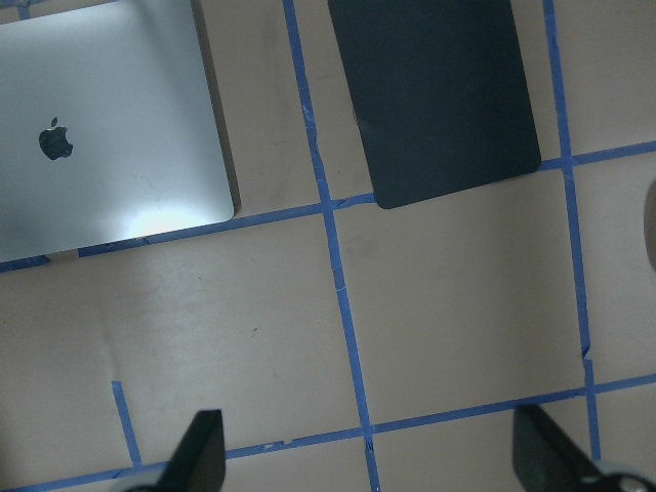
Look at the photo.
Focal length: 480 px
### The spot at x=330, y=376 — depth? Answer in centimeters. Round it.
49 cm

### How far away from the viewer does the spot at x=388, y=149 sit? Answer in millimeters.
459 mm

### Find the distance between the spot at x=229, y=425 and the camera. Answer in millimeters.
501 mm

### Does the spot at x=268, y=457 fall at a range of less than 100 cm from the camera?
Yes

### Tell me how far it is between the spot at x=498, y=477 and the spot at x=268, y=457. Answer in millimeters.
249 mm

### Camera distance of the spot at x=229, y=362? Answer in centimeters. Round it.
49 cm

